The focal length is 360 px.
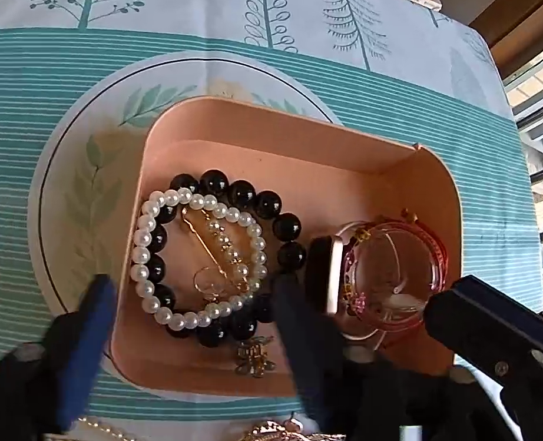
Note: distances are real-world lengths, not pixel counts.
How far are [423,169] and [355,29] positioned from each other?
5.45 inches

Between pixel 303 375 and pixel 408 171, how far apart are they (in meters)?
0.164

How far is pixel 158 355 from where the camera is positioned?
165 millimetres

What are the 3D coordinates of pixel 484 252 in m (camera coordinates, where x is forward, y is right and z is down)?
(0.266, 0.181, 0.029)

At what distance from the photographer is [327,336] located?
90 millimetres

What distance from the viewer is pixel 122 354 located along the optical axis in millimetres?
157

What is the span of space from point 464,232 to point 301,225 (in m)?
0.155

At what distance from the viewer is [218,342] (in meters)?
0.169

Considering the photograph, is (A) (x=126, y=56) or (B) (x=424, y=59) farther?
(B) (x=424, y=59)

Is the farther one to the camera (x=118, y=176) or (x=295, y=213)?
(x=295, y=213)

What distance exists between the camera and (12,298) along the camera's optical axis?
14.7 centimetres

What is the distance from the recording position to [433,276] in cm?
17.2

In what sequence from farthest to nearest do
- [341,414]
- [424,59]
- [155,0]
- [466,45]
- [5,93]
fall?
1. [466,45]
2. [424,59]
3. [155,0]
4. [5,93]
5. [341,414]

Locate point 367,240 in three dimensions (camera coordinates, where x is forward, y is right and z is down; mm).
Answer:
(203, 55, 12)

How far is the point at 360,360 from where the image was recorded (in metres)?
0.080

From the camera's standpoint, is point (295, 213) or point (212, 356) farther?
point (295, 213)

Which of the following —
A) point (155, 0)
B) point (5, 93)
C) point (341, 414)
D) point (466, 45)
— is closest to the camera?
point (341, 414)

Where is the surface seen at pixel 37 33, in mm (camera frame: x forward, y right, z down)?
(175, -146, -122)

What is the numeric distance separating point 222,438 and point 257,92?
0.205 m

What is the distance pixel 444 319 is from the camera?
0.119m

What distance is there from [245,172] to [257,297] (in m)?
0.069

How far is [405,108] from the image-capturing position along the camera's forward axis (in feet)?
0.864

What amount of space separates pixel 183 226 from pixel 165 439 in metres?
0.116
